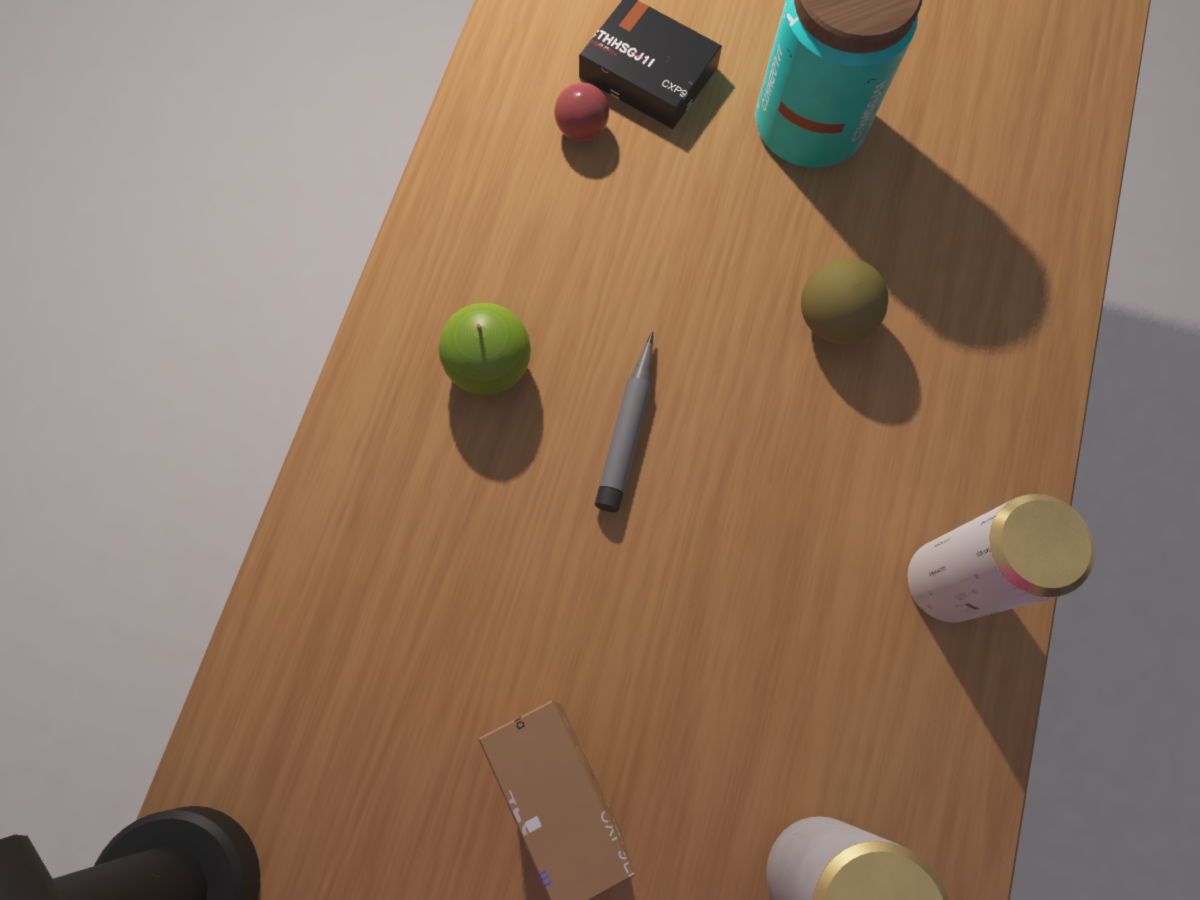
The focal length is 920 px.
Input: how about the box near (558, 804), is it farther than 60 centimetres from the camera
(Y/N)
Output: N.
Input: Calculate the distance from pixel (781, 197) to the marker near (625, 433). Answer in centimeters.
Output: roughly 21.9 centimetres
Input: dist the box near (558, 804) to pixel (1031, 615)? Answer in centimeters.
Output: About 35.0 centimetres apart.
Input: In this picture, how far from the camera is the ball near (581, 111)? Answer in centimeters.
Output: The camera is 64.4 centimetres from the ball near (581, 111).
